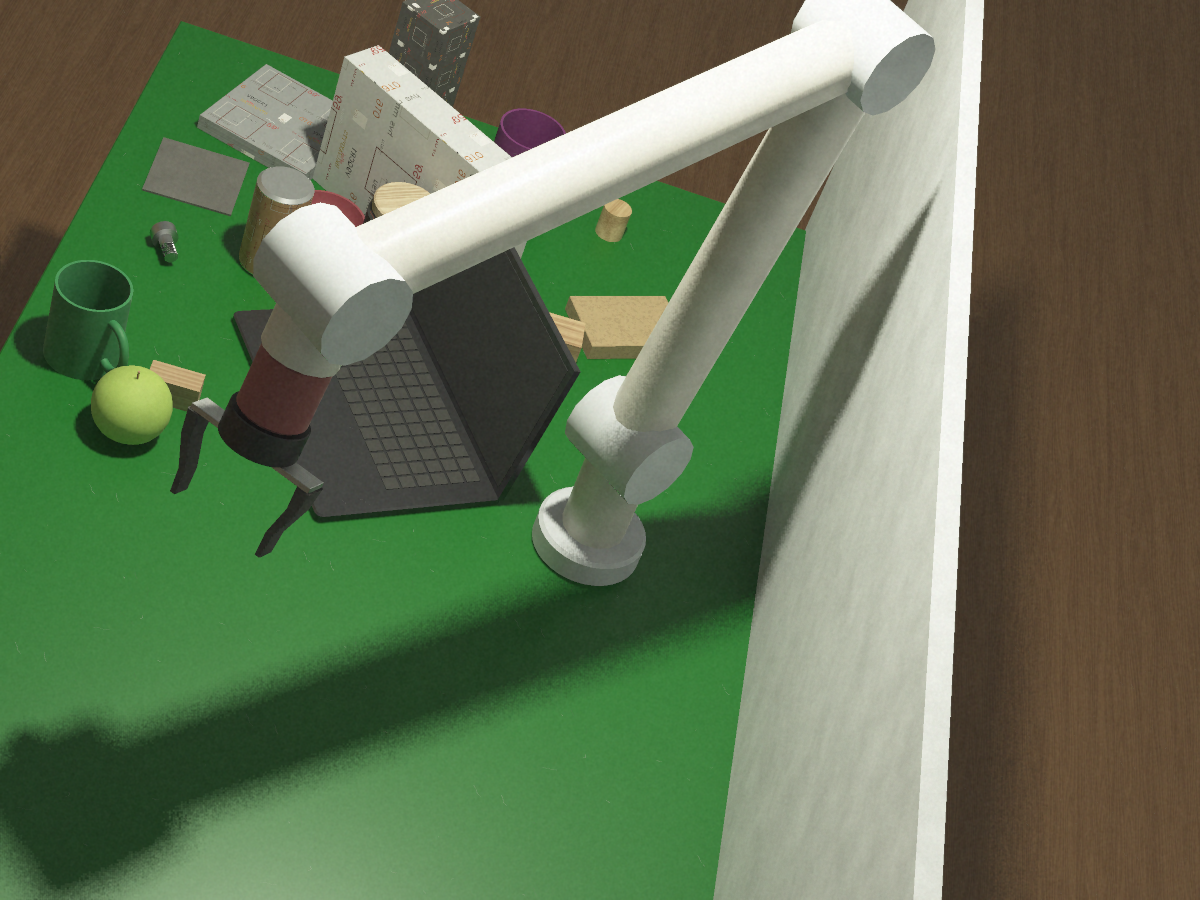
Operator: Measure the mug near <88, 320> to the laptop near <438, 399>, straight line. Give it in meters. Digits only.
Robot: 0.41
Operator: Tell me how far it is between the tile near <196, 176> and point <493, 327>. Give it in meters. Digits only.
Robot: 0.47
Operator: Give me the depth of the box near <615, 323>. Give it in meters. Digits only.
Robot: 2.82
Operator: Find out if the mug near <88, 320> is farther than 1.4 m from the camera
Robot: Yes
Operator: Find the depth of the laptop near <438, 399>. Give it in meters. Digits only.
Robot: 2.64
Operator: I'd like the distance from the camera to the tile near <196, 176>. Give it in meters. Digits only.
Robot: 2.82
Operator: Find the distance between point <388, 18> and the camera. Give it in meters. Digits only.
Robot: 4.45
